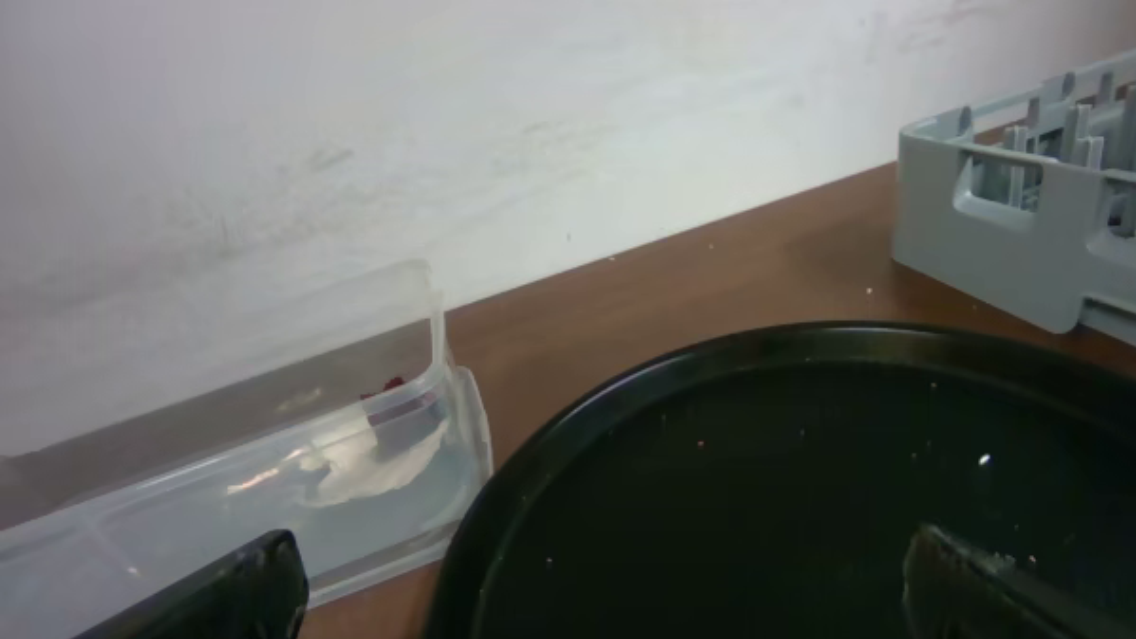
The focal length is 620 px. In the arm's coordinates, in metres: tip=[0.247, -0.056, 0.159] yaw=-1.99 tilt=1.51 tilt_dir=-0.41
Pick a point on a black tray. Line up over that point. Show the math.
Black tray: pixel (679, 541)
Where the gripper would land: below the image
Error right in the image: about -0.002 m
Error up in the image: about 0.154 m
Image right, in the arm's axes = (cos(yaw), sin(yaw)) = (cos(-1.99), sin(-1.99)) = (-0.407, -0.913)
Image up, in the arm's axes = (-sin(yaw), cos(yaw)) = (0.913, -0.407)
Move = error right * image right + error up * image up = -0.002 * (-0.407, -0.913) + 0.154 * (0.913, -0.407) = (0.141, -0.061) m
Target = tip + move = (0.247, -0.056) + (0.141, -0.061) = (0.388, -0.117) m
Distance to move = sqrt(0.141^2 + (-0.061)^2) = 0.154 m
Lined up before the move (within 0.02 m)? 0.154 >= 0.02, so no
